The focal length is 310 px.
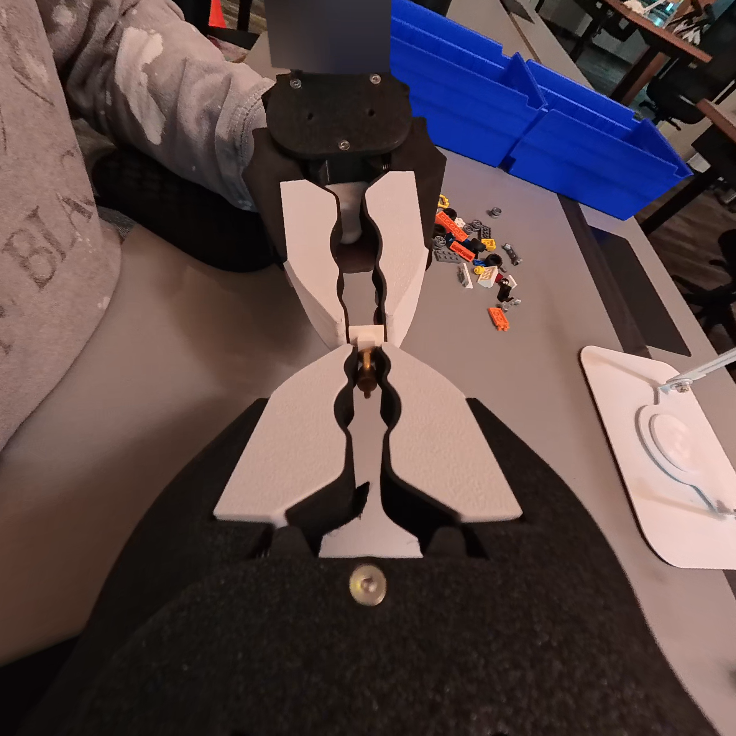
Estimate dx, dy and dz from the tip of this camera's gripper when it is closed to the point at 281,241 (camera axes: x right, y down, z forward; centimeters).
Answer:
(-4.1, -5.2, 0.3)

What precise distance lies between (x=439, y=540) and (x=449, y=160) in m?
0.593

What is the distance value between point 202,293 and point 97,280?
0.222 ft

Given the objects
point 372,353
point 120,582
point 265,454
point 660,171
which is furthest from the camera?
point 660,171

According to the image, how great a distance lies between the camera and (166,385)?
21.7 cm

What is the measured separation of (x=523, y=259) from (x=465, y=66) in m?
0.430

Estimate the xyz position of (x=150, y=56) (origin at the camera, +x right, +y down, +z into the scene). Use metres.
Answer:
(-0.167, -0.239, 0.236)

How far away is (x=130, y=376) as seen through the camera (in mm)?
213

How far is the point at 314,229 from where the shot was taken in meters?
0.149

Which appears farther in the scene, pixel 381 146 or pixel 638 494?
pixel 638 494

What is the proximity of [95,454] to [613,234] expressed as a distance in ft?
2.522

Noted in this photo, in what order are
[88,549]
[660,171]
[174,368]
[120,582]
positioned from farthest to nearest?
[660,171], [174,368], [88,549], [120,582]

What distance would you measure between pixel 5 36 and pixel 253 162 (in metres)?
0.132

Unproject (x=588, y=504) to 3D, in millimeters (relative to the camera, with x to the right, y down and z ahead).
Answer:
(194, 120, 271)

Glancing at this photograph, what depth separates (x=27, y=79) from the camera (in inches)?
6.33

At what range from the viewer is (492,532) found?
61 millimetres

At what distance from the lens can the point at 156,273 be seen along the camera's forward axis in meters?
0.256

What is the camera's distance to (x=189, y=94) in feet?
0.770

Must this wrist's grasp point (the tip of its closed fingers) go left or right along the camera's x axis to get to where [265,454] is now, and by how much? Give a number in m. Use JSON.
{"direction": "left", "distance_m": 0.025}

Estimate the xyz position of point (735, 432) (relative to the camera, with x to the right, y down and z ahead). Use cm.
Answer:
(45.2, 8.0, 38.0)

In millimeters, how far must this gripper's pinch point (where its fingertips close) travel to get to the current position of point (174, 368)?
161

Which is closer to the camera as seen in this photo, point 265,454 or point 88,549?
point 265,454

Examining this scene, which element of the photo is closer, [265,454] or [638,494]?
[265,454]

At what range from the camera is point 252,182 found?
0.151 meters

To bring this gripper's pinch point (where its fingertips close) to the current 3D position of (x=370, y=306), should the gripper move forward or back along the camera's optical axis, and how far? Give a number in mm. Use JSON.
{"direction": "forward", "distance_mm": 163}

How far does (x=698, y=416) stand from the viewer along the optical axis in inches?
14.46

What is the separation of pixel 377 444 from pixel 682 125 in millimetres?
6053
